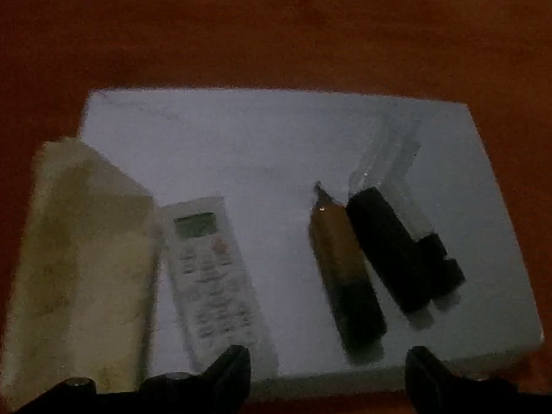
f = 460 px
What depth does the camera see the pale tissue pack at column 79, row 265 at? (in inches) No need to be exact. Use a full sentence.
From the viewpoint of this photo, the pale tissue pack at column 79, row 265 is 9 inches away.
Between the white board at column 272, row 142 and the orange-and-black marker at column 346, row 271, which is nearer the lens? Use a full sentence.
Between the orange-and-black marker at column 346, row 271 and the white board at column 272, row 142, the one more in the foreground is the orange-and-black marker.
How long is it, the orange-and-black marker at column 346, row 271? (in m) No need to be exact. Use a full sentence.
In the real world, the longest dimension of the orange-and-black marker at column 346, row 271 is about 0.13 metres.
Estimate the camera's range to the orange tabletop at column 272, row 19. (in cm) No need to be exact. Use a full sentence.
Measured from the camera, the orange tabletop at column 272, row 19 is 47 centimetres away.
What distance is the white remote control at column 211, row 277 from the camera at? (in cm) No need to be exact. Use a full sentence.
Along the camera's viewing axis, the white remote control at column 211, row 277 is 27 centimetres out.
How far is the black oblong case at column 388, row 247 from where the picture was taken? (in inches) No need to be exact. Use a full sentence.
The distance from the camera to the black oblong case at column 388, row 247 is 12 inches.
